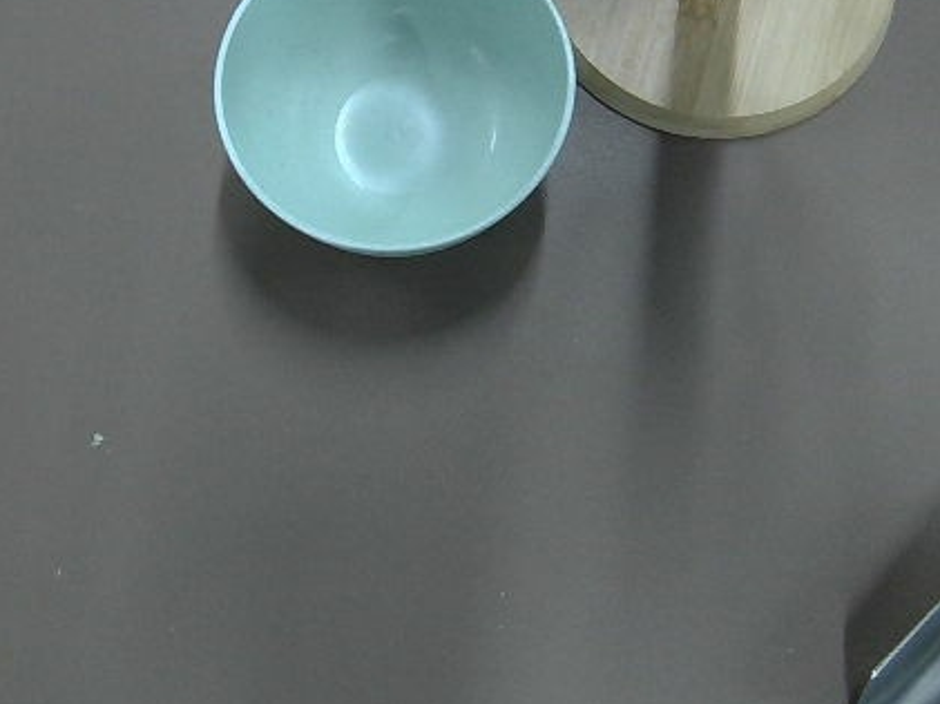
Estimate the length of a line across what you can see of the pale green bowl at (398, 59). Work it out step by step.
True span: about 13.2 cm
Opposite edges: (237, 8), (551, 165)
Span in pixels = sqrt((551 - 237)^2 + (165 - 8)^2) = 351 px
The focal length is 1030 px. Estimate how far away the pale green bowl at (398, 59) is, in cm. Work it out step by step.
Depth = focal length * true span / span in pixels = 1030 * 13.2 / 351 = 38.7 cm
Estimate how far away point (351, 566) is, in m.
0.39
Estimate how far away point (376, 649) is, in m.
0.38
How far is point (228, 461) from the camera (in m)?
0.41
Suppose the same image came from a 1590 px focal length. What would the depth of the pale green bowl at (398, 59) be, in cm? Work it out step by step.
Depth = focal length * true span / span in pixels = 1590 * 13.2 / 351 = 59.8 cm
